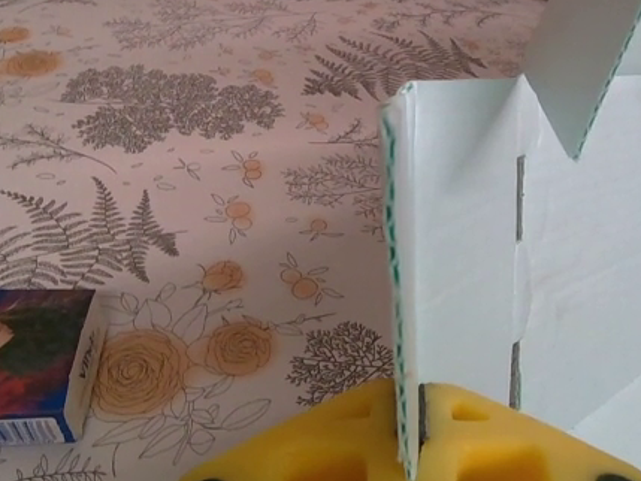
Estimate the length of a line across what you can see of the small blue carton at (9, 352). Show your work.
Physical span ≈ 5.5 cm
Opposite edges: (9, 290), (9, 444)
Apparent span = 444 − 290 = 154 px
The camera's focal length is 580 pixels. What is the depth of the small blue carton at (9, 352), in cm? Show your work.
Depth = focal length × physical span ÷ apparent span = 580 × 5.5 ÷ 154 = 20.7 cm
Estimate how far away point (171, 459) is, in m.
0.212
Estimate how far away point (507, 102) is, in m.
0.121
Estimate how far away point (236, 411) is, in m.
0.229
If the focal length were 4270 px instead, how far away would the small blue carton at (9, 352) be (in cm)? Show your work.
Depth = focal length × physical span ÷ apparent span = 4270 × 5.5 ÷ 154 = 152.5 cm
